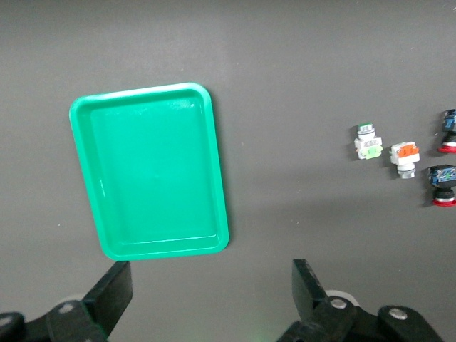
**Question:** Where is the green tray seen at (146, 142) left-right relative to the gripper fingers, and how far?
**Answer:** It's 155mm left.

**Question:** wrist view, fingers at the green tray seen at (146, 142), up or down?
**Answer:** Go up.

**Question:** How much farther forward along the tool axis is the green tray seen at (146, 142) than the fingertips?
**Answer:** Around 387mm forward.

